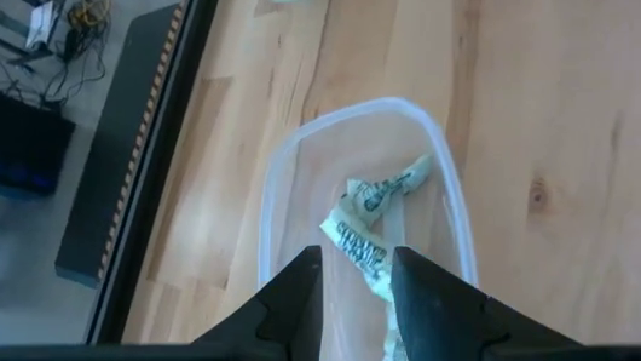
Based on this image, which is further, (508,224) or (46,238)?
(46,238)

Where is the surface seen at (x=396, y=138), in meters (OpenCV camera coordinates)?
(0.044, -0.024, 0.228)

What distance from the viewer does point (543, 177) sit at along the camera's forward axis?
0.596 feet

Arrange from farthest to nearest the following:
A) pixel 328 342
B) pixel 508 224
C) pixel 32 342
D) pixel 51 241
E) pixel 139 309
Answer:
pixel 51 241
pixel 32 342
pixel 139 309
pixel 328 342
pixel 508 224

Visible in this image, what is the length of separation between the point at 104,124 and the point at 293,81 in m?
2.18

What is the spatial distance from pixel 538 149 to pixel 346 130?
10.9 cm

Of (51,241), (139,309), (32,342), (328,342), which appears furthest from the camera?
(51,241)

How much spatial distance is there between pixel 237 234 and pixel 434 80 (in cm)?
16.1

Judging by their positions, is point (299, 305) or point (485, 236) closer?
point (299, 305)

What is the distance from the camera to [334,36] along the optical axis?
277 millimetres

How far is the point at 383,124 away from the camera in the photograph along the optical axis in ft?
0.77

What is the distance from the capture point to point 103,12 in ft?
8.43

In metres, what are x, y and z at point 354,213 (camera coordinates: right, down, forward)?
(0.019, 0.018, 0.211)

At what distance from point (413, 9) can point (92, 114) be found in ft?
7.99

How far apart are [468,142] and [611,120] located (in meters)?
0.06

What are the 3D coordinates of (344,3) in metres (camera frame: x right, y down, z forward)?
(0.017, -0.125, 0.282)

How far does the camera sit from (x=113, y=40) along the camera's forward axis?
7.837ft

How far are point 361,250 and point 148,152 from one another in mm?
212

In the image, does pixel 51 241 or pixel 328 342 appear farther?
pixel 51 241

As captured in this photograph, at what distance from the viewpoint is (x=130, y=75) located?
213.0cm

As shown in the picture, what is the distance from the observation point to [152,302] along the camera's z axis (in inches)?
11.63

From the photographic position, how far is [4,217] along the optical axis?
96.67 inches

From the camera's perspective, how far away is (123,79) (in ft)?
7.08
